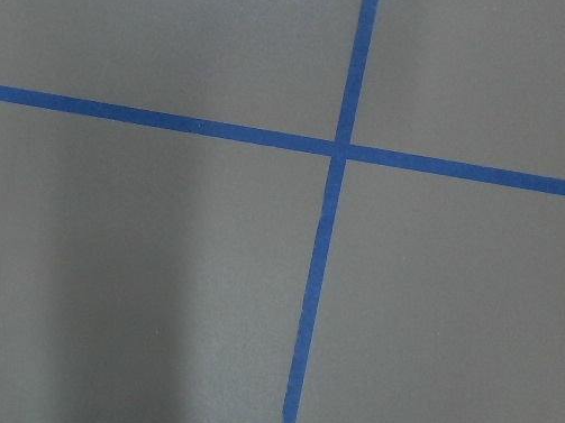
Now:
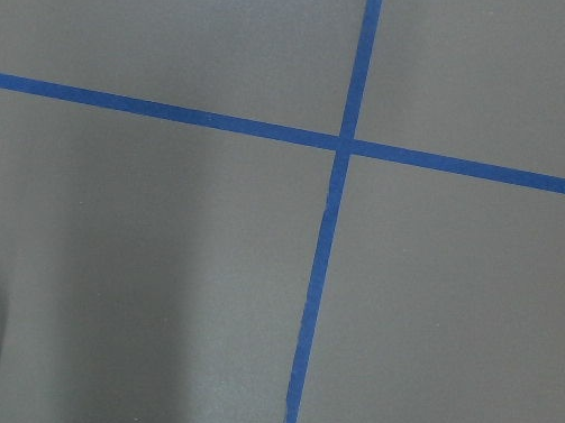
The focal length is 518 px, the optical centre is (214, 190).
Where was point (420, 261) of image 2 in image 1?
[419, 269]
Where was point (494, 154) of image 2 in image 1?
[496, 157]
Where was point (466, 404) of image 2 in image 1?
[467, 414]
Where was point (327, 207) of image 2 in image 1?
[322, 214]
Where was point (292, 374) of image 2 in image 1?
[288, 386]
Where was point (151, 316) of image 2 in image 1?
[142, 330]
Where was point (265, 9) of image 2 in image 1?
[255, 9]
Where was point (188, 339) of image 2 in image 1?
[181, 352]
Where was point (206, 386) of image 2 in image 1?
[200, 400]
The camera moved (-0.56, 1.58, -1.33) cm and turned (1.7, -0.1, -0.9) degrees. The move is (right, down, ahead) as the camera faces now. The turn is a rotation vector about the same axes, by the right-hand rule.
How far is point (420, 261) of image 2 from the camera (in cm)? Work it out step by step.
Match in image 1: (419, 269)
Lens distortion: small
Corrected for the turn = (419, 269) rotated by (-1.7, 0.1, 0.9) degrees = (420, 288)
Disparity in y = 288 - 261 = 27 px
Pixels from centre = 288 - 190 = 98 px
Depth = (focal length · move down - pixels from centre · move ahead) / disparity = (518 · 1.58 - 98 · (-1.33)) / 27 = (818.44 - (-130.34)) / 27 = 948.78 / 27 = 35.1 cm
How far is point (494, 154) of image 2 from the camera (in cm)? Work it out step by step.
Match in image 1: (496, 157)
Lens distortion: small
Corrected for the turn = (496, 157) rotated by (-1.7, 0.1, 0.9) degrees = (497, 177)
Disparity in y = 177 - 154 = 23 px
Pixels from centre = 177 - 190 = -13 px
Depth = (focal length · move down - pixels from centre · move ahead) / disparity = (518 · 1.58 - (-13) · (-1.33)) / 23 = (818.44 - 17.29) / 23 = 801.15 / 23 = 34.8 cm
